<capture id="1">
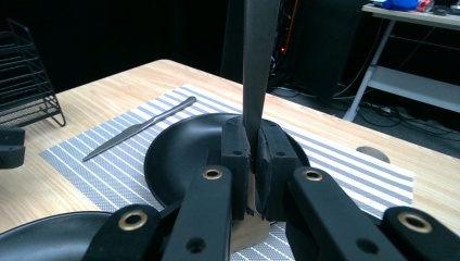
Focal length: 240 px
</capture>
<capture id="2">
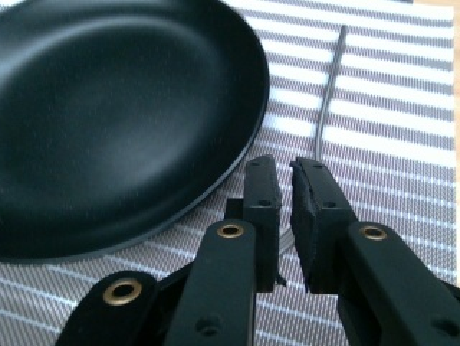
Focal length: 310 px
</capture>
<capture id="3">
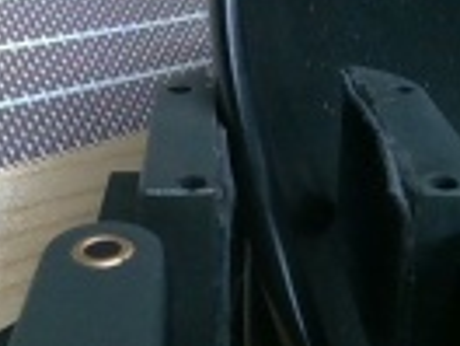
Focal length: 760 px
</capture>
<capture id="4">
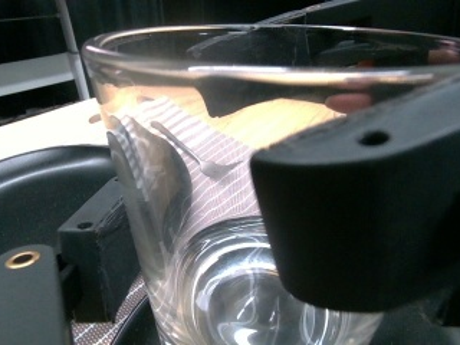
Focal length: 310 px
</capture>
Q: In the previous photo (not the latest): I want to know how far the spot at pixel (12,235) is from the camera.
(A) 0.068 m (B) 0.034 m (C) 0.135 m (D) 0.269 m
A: C
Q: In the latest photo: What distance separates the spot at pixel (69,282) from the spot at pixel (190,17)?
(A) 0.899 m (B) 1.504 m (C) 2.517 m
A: B
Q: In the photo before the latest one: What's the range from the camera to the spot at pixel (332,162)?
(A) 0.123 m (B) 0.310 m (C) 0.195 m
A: A
